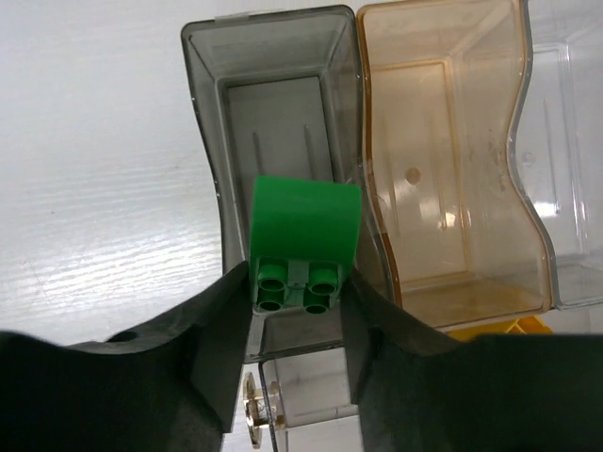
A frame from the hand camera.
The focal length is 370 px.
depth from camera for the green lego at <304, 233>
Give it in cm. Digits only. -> 11.8
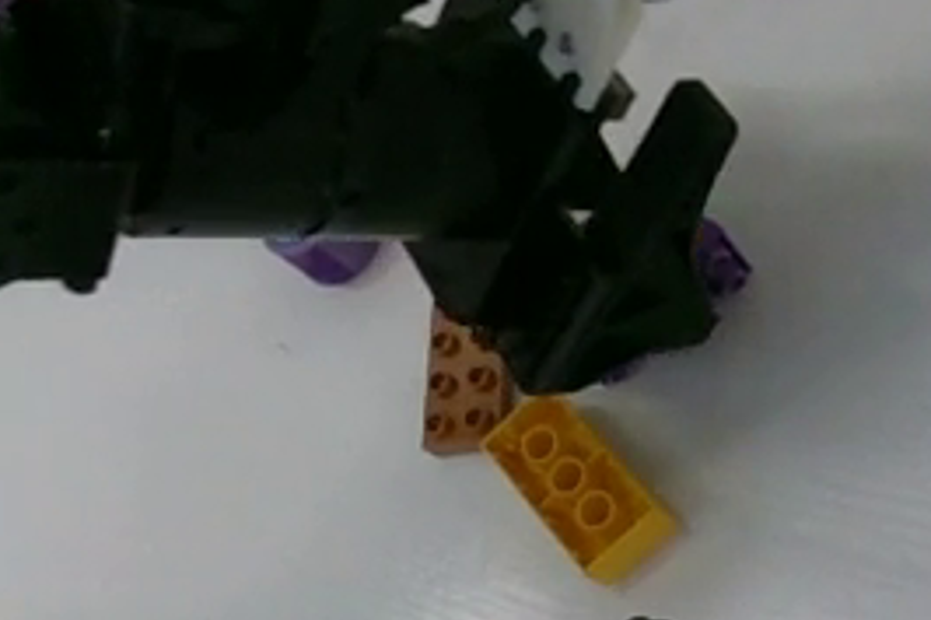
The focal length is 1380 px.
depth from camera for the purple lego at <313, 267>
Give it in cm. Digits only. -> 55.4
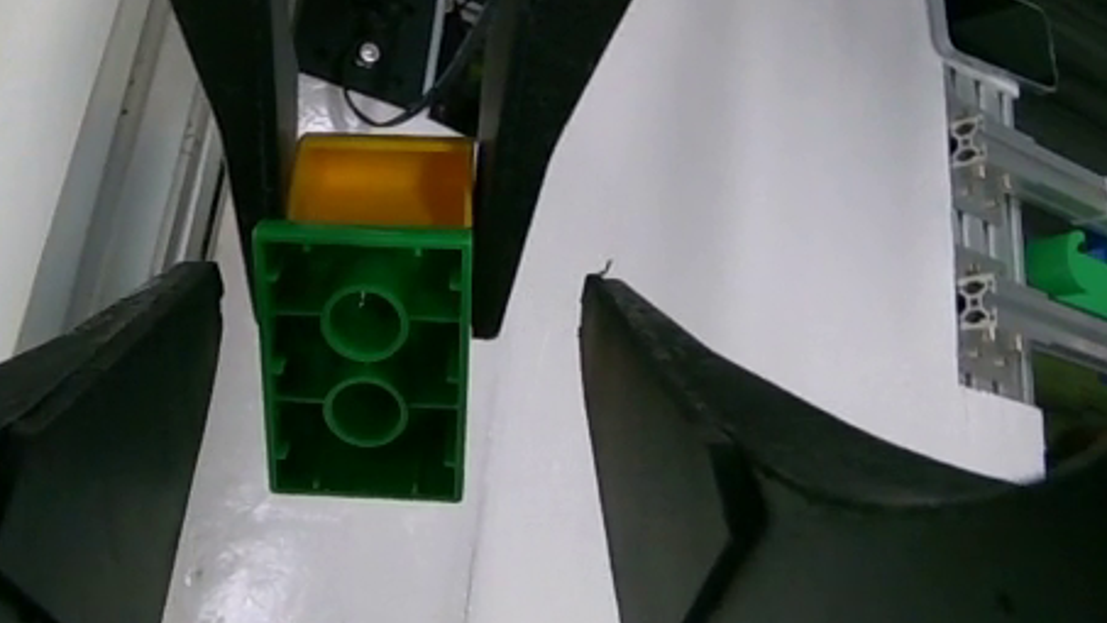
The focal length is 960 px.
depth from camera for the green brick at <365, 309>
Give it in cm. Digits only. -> 15.0
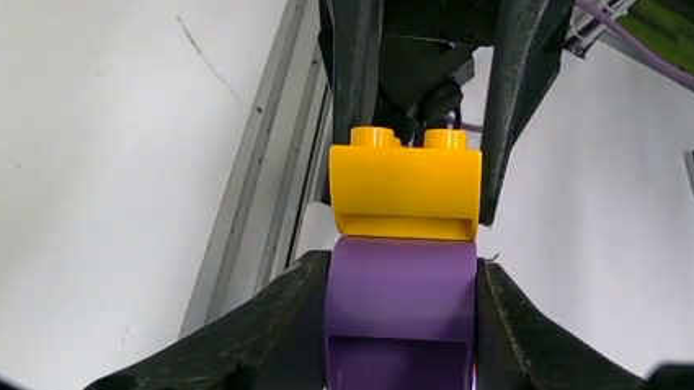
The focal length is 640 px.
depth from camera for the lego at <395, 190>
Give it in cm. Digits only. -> 13.5
